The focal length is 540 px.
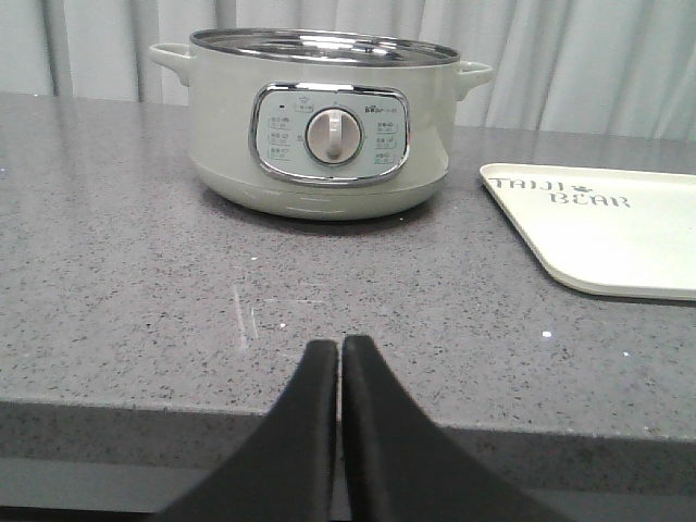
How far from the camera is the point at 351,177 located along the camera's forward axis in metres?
0.406

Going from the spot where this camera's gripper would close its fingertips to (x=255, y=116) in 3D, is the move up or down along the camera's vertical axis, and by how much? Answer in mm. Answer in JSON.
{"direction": "up", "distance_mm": 120}

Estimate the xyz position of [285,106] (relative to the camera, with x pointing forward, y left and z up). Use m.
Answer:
(0.387, 0.036, 0.095)

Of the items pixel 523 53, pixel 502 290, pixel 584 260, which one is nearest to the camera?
pixel 502 290

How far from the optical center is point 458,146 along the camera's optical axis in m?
0.726

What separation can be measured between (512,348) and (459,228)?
170 millimetres

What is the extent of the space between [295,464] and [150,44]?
0.858 m

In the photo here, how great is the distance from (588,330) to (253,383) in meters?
0.210

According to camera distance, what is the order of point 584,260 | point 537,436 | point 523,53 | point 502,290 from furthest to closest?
point 523,53, point 584,260, point 502,290, point 537,436

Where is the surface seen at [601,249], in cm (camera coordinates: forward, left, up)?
(43.9, -21.5, -0.9)

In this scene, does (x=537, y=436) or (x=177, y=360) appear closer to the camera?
(x=537, y=436)

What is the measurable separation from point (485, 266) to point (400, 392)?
0.330 metres

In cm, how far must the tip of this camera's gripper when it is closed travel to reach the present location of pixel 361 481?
4.1

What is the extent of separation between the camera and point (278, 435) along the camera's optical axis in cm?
7.8

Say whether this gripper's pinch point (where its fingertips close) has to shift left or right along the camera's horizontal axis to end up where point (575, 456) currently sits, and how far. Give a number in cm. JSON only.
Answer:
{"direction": "right", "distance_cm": 11.6}

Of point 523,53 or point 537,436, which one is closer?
point 537,436

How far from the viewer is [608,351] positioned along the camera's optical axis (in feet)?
1.049

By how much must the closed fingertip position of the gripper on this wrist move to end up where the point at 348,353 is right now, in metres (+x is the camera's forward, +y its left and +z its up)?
(-0.014, -0.002, 0.007)

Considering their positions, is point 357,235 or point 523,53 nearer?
point 357,235

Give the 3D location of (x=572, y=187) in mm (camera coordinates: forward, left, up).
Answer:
(578, -252, 54)

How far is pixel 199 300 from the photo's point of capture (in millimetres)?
339

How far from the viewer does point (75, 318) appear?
1.032 ft

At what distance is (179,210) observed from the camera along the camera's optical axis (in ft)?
1.522

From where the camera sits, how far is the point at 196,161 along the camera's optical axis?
462 millimetres

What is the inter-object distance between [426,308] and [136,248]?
0.702 feet

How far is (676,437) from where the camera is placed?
0.856ft

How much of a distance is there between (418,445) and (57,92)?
3.041 ft
